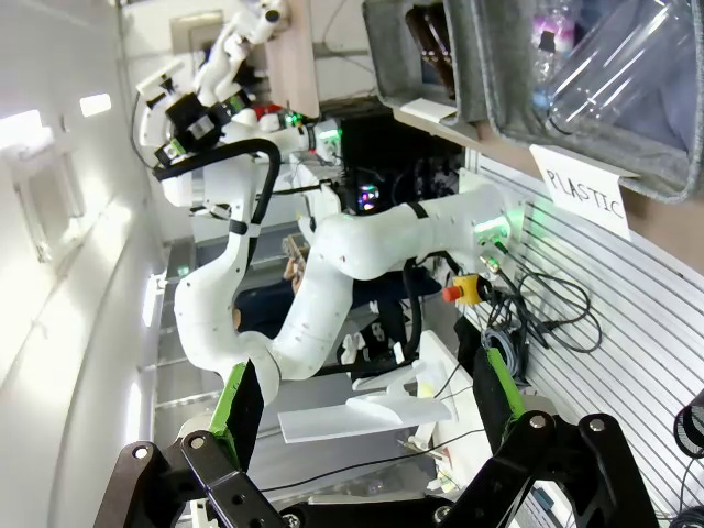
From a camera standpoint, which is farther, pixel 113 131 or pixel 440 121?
pixel 113 131

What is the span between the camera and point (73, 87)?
299.4 centimetres

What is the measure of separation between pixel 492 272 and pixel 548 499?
1.686ft

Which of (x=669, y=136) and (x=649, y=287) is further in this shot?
(x=649, y=287)

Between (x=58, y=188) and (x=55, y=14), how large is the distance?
1.847 metres

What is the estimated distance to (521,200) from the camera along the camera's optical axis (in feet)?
2.489

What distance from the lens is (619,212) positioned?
0.340 meters

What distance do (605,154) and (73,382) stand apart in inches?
118.41

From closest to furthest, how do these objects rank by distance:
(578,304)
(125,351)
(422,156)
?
(578,304)
(422,156)
(125,351)

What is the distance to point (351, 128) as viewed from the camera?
71.21 inches

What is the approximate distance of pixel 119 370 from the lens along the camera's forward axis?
10.205 ft

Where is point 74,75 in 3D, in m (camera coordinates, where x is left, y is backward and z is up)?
(2.815, -3.020, 1.985)

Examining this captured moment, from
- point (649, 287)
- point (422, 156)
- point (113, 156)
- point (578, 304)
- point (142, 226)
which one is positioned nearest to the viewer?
point (649, 287)

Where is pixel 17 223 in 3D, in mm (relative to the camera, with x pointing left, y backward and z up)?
(2089, -1866, 296)

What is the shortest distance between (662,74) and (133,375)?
415.7 cm

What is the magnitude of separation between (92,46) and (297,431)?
16.482 feet

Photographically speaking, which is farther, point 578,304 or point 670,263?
point 578,304

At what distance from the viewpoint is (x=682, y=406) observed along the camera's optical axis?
452mm

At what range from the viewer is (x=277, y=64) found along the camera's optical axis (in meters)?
2.168

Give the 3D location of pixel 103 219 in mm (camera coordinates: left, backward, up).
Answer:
(2542, -3553, 532)

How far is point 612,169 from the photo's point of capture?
32.8 centimetres

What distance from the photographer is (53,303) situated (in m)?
2.219

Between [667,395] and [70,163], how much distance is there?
3924mm
